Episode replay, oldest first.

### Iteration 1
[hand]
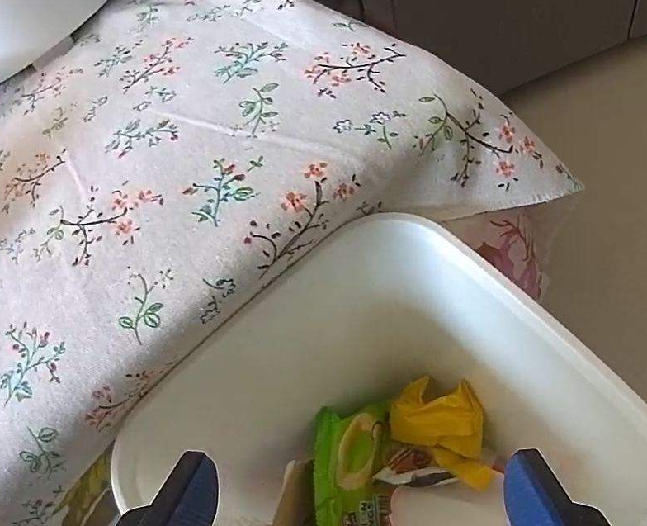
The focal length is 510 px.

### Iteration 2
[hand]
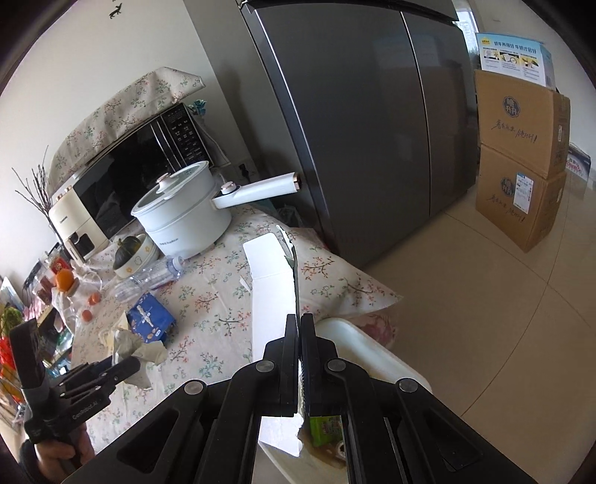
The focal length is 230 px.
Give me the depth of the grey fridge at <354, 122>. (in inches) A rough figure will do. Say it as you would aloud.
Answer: Seventeen inches
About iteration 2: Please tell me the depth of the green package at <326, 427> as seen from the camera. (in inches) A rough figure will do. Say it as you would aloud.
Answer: Fifteen inches
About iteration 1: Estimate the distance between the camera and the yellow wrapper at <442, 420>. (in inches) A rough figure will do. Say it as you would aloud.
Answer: Fourteen inches
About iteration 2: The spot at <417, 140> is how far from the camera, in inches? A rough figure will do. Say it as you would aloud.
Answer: Twenty-one inches
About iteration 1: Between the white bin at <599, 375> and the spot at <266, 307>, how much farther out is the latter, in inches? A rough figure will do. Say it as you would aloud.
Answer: Two inches
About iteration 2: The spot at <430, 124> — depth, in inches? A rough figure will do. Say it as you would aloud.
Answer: Twenty-one inches
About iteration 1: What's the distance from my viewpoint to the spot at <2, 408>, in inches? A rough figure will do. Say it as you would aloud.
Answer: Eight inches
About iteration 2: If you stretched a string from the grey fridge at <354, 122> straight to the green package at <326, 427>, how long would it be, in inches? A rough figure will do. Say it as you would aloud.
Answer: Twenty-six inches
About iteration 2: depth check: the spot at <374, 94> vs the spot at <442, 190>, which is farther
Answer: The spot at <442, 190>
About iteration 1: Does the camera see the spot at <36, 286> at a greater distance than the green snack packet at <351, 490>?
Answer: No
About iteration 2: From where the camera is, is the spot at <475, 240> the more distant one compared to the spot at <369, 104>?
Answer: Yes
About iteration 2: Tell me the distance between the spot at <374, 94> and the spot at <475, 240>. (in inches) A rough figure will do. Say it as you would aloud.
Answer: Twenty-four inches
